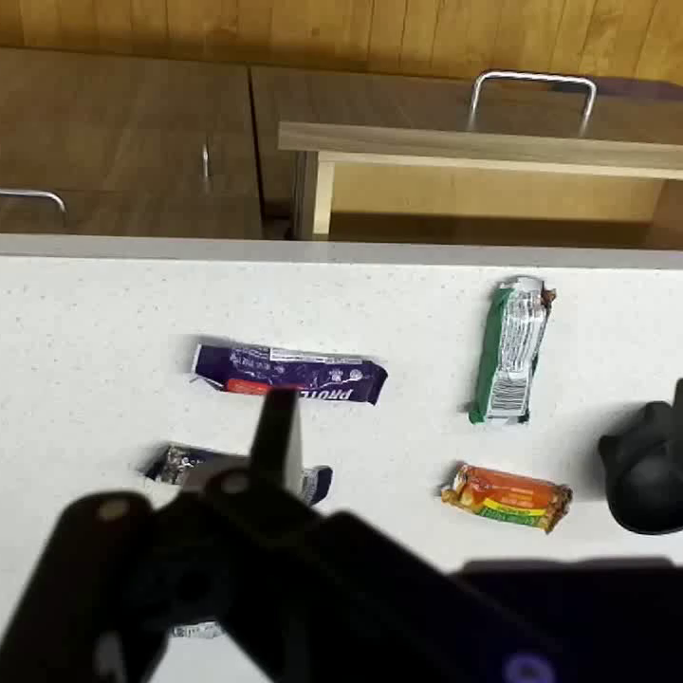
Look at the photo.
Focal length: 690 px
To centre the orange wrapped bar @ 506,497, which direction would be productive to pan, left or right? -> Right.
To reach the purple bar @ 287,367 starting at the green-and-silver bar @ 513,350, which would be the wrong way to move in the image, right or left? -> Right.
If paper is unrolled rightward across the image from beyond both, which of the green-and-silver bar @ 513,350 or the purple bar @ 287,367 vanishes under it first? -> The purple bar.
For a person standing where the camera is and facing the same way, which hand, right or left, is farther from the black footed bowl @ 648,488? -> Left.
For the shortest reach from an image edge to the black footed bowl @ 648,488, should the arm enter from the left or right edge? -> Right.
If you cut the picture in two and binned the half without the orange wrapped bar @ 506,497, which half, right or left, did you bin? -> Left.
